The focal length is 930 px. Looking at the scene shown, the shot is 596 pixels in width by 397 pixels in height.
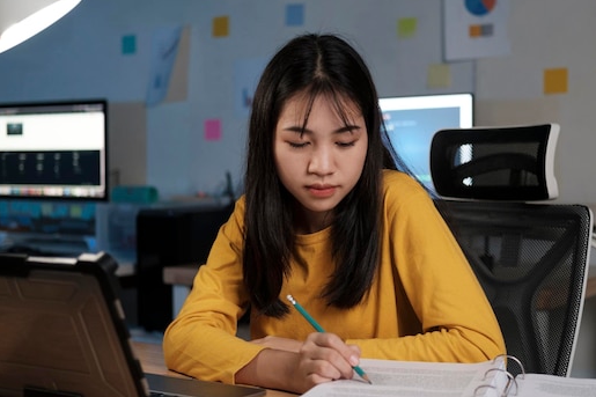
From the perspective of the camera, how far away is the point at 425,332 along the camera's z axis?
4.16ft

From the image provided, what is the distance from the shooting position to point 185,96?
3.43 meters

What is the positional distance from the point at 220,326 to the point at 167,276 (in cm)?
126

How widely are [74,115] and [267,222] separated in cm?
221

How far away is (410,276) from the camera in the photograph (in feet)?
4.33

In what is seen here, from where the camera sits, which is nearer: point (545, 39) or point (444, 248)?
point (444, 248)

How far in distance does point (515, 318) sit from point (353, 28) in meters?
1.71

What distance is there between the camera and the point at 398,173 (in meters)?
1.44

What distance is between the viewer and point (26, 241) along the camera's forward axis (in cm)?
357

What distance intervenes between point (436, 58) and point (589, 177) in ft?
1.93

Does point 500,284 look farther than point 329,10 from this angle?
No

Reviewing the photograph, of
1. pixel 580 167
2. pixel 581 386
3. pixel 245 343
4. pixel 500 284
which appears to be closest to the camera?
pixel 581 386

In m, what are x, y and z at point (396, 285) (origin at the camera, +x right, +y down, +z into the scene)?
(0.15, 0.13, 1.39)

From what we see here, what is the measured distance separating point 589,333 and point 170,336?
175cm

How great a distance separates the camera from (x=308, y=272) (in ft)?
4.62

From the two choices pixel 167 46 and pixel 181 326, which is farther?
pixel 167 46

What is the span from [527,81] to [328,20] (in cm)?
72

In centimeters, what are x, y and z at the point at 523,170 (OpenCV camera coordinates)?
(38, -5, 160)

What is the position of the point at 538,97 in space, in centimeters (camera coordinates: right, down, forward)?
(70, -29, 273)

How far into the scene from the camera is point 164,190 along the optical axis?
3.49 m

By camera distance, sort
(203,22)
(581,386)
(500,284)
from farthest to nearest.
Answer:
1. (203,22)
2. (500,284)
3. (581,386)

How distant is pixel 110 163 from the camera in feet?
11.9

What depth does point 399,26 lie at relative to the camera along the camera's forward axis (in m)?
2.95
